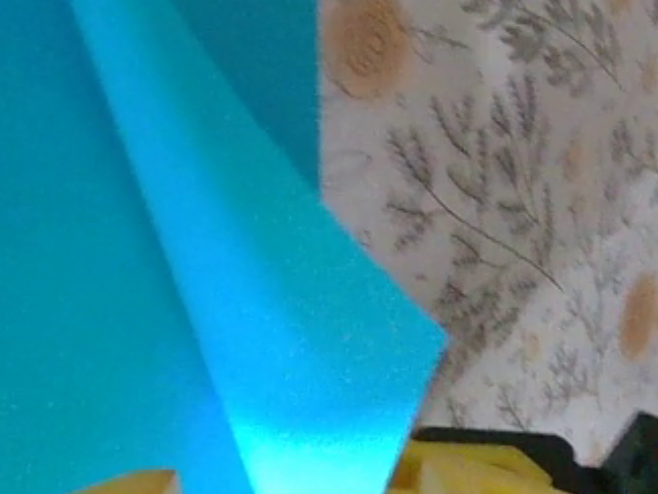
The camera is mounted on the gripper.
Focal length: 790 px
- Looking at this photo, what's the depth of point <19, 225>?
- It's about 13.1 centimetres away.
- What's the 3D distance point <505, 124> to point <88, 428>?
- It's about 15.6 centimetres.
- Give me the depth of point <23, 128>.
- About 12.9 centimetres.
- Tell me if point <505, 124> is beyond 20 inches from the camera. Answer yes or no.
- no
